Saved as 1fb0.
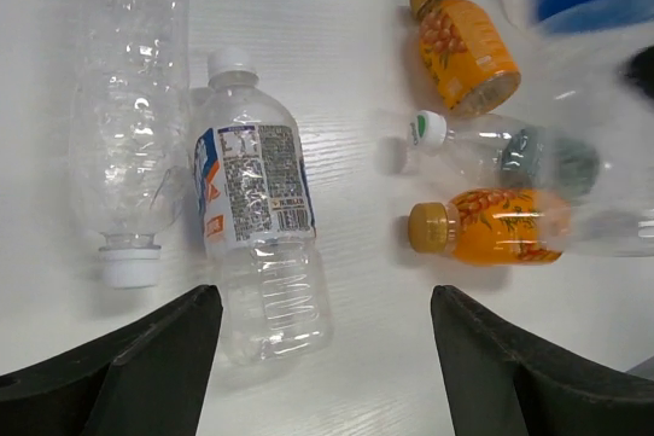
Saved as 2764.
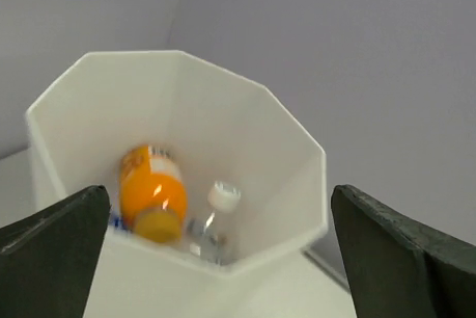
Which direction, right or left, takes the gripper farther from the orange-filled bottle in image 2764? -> Right
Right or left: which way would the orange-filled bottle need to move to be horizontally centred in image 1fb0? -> Left
